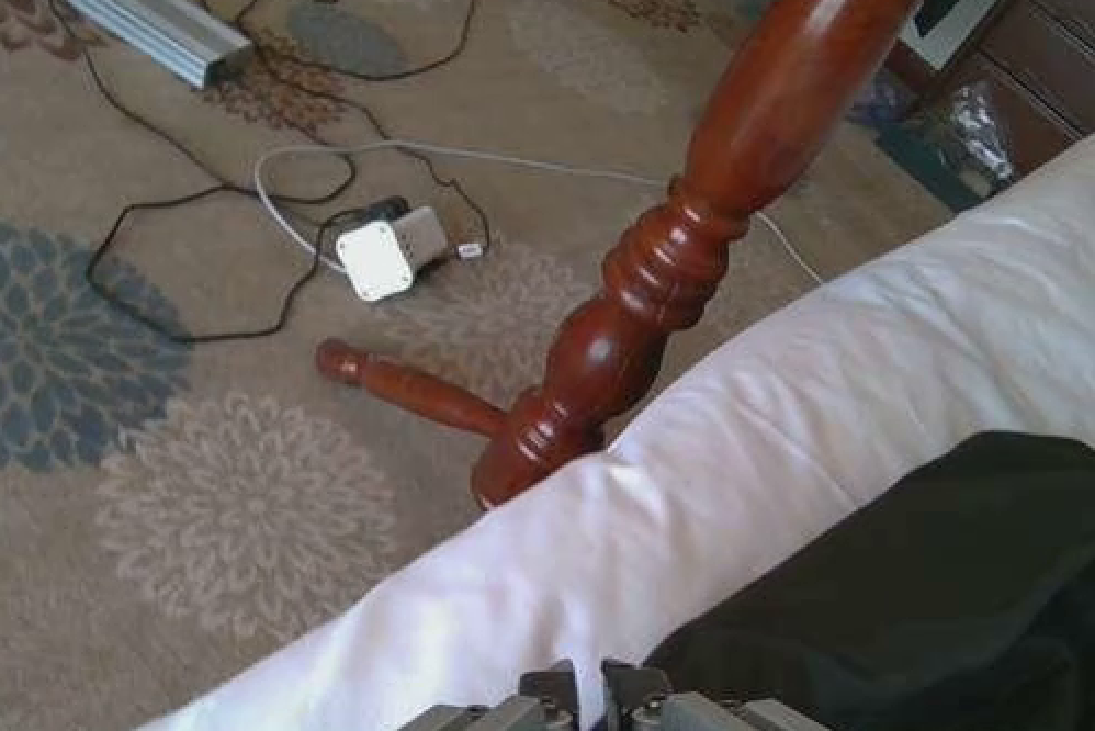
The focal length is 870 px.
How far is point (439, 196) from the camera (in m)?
1.513
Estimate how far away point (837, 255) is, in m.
2.089
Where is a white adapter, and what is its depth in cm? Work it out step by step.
Pixel: (385, 255)
Edge pixels: (381, 220), (409, 289)
Apparent span = sqrt((409 - 381)^2 + (289 - 220)^2) = 74 px
Actual span ≈ 10.2 cm
Distance from the camera = focal length * actual span / apparent span = 870 * 10.2 / 74 = 119.9 cm
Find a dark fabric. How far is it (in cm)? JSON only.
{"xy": [1017, 620], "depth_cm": 30.8}
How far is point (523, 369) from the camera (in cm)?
134.0
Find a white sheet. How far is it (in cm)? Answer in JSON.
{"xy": [1071, 310], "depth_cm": 67.2}
